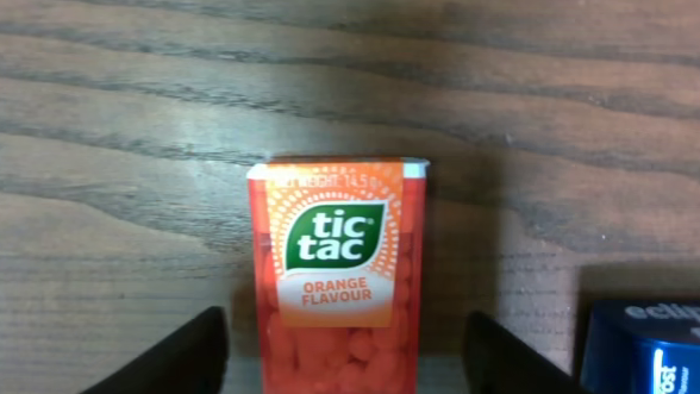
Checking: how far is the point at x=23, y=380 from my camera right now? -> 10.5 cm
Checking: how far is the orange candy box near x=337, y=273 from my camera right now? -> 8.4 cm
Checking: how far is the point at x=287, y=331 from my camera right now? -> 8.8 cm
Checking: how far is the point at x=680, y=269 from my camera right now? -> 10.1 cm
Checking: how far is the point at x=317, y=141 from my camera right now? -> 9.5 cm
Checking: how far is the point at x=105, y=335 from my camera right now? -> 10.3 cm
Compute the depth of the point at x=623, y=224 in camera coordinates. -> 9.9 cm
